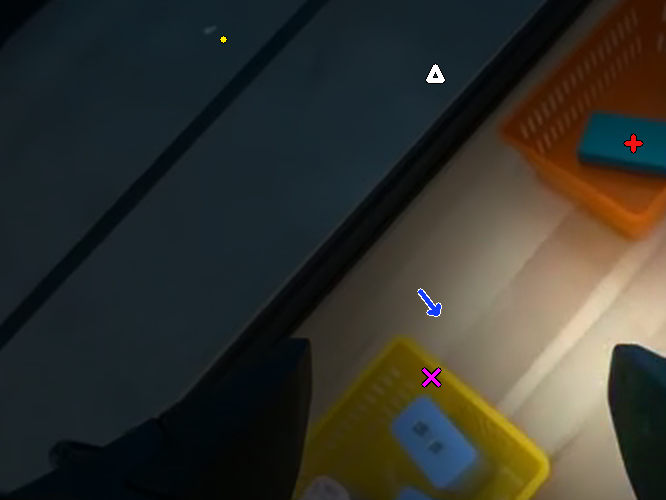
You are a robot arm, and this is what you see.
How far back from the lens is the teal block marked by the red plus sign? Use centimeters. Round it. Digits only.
40

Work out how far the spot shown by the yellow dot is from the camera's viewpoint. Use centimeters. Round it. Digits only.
207

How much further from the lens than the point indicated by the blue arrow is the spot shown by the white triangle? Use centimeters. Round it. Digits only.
124

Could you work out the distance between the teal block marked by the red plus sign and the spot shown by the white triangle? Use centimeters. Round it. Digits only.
133

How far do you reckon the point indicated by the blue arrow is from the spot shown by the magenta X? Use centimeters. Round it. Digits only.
8

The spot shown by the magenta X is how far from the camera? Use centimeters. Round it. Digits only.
36

